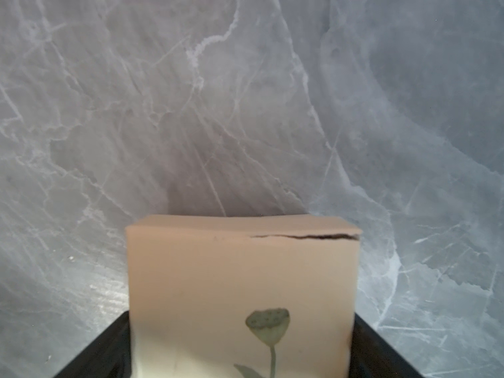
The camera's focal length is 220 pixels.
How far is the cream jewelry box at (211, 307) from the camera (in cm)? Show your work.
Real span ≈ 8.2 cm
Edge pixels: (129, 307), (354, 307)
Span in pixels = 354 − 129 = 225 px
Depth = focal length × real span / span in pixels = 220 × 8.2 / 225 = 8.0 cm
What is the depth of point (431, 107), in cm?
14.6
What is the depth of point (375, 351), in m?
0.071
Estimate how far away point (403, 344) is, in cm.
16.9
